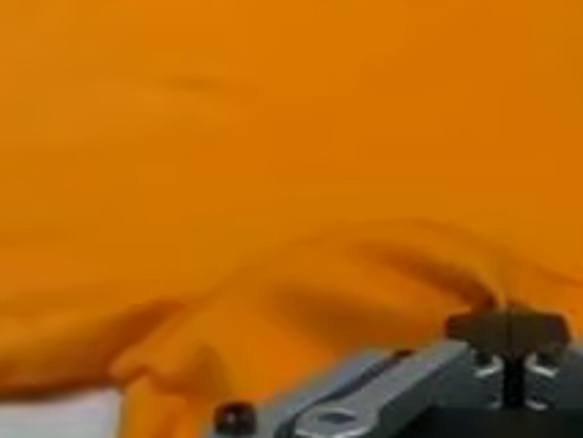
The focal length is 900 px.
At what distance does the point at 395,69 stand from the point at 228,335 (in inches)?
8.61

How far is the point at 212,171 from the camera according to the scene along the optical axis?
40.3cm

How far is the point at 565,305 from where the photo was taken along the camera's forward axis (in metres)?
0.29

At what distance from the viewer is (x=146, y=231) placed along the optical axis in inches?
14.54

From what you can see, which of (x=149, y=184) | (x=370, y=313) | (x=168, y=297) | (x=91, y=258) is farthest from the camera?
(x=149, y=184)

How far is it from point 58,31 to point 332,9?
160 millimetres

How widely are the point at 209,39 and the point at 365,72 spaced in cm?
10.5

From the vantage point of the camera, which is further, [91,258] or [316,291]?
[91,258]

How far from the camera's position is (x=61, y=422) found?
0.968 ft

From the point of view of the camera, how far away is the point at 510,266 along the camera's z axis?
306 mm

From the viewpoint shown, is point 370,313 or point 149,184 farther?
point 149,184

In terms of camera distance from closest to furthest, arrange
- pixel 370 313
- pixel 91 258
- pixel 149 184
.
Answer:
pixel 370 313, pixel 91 258, pixel 149 184

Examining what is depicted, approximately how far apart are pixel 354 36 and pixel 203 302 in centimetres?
24.4

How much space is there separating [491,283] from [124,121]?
22.4 cm

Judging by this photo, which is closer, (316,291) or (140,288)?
(316,291)

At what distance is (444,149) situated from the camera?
1.290 ft

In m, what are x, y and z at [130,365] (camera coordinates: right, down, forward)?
(-0.048, 0.045, 0.301)

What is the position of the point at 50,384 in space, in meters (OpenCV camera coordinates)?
(-0.073, 0.051, 0.309)

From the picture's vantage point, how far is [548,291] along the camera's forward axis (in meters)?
0.30

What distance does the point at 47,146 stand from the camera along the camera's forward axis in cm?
43.6

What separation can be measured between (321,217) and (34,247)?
109mm

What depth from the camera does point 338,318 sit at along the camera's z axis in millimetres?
294

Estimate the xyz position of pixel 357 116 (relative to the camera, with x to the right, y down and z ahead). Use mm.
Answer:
(32, -49, 431)
